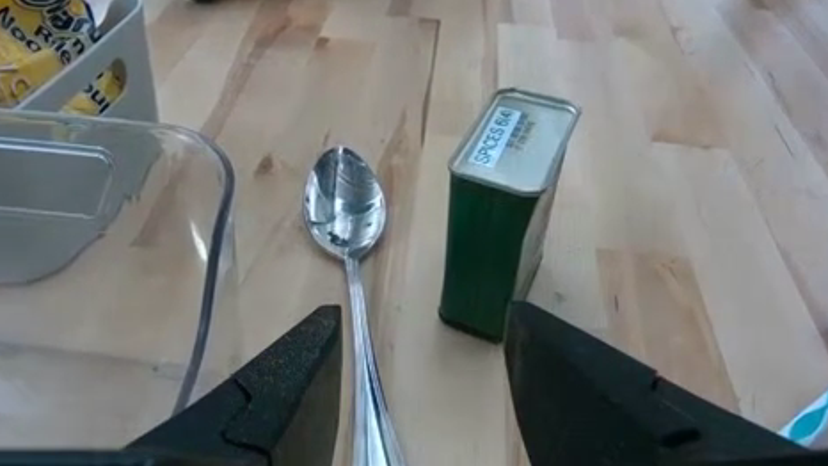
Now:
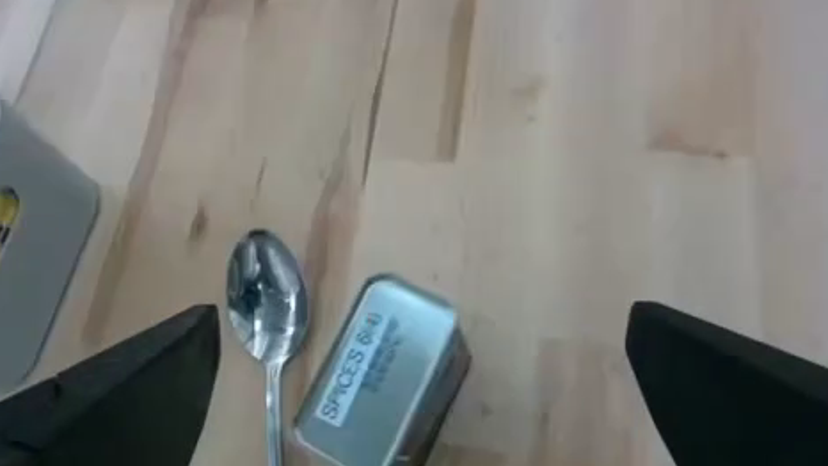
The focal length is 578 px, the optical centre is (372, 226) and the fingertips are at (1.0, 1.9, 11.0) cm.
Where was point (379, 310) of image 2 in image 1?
[509, 107]
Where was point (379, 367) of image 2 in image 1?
[519, 136]
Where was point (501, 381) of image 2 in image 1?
[569, 280]
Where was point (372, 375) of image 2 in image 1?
[514, 140]
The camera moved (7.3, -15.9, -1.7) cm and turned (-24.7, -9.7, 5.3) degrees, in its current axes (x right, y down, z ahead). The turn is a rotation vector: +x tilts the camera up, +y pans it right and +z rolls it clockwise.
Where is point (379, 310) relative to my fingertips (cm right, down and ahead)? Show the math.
In image 1: (509, 107)
Lens distortion: small
Corrected for the turn = (509, 107) rotated by (24.7, 9.7, -5.3) degrees = (636, -242)
Disparity in y = -242 - 310 = -552 px
Pixels from centre = -242 - 226 = -468 px
Depth = (focal length * move down - pixels from centre * move ahead) / disparity = (578 * (-15.9) - (-468) * (-1.7)) / (-552) = (-9190.2 - 795.6) / (-552) = -9985.8 / (-552) = 18.1 cm
Right of the camera = (x - centre x) * depth / focal length = (379 - 372) * 18.1 / 578 = 0.2 cm
Down from the camera = (y - centre y) * depth / focal length = (310 - 226) * 18.1 / 578 = 2.6 cm
Offset = (right, down, depth) - fingertips = (0.2, 2.6, 18.1) - (1.0, 1.9, 11.0) = (-0.8, 0.7, 7.1) cm
Is that point where the fingertips would close? no
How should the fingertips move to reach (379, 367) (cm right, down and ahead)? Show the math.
In image 1: (519, 136)
Lens distortion: small
Corrected for the turn = (519, 136) rotated by (24.7, 9.7, -5.3) degrees = (647, -199)
Disparity in y = -199 - 367 = -566 px
Pixels from centre = -199 - 226 = -425 px
Depth = (focal length * move down - pixels from centre * move ahead) / disparity = (578 * (-15.9) - (-425) * (-1.7)) / (-566) = (-9190.2 - 722.5) / (-566) = -9912.7 / (-566) = 17.5 cm
Right of the camera = (x - centre x) * depth / focal length = (379 - 372) * 17.5 / 578 = 0.2 cm
Down from the camera = (y - centre y) * depth / focal length = (367 - 226) * 17.5 / 578 = 4.3 cm
Offset = (right, down, depth) - fingertips = (0.2, 4.3, 17.5) - (1.0, 1.9, 11.0) = (-0.8, 2.4, 6.5) cm
Is that point where the fingertips would close? no
